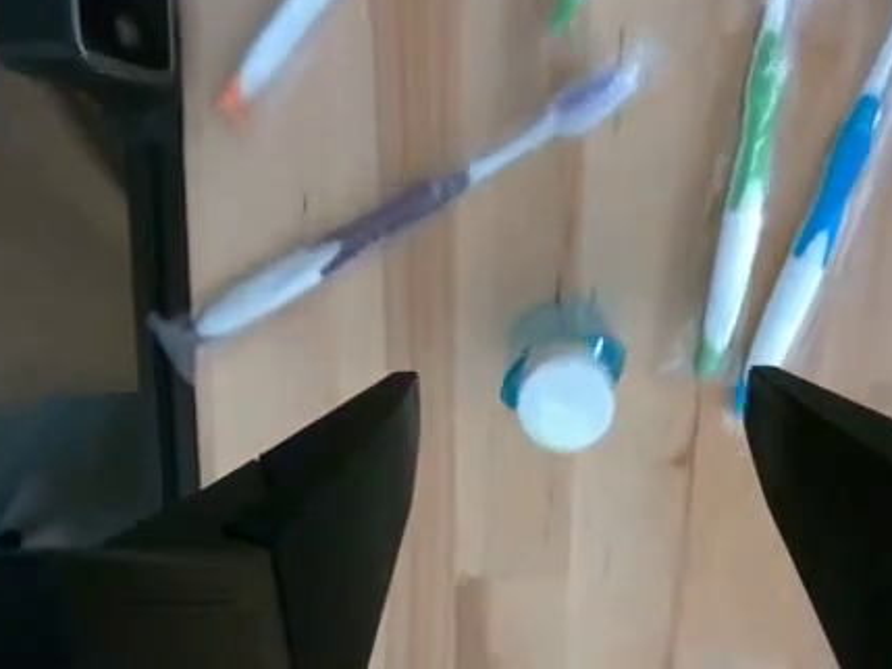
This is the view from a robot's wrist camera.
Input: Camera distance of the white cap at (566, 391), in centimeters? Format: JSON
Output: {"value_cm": 15.4}
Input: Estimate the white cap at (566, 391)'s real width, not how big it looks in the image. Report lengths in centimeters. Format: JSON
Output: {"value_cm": 2.2}
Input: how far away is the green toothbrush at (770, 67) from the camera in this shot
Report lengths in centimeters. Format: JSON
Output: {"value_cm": 22.8}
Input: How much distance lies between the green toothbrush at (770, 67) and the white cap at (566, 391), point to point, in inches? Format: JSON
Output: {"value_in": 5.6}
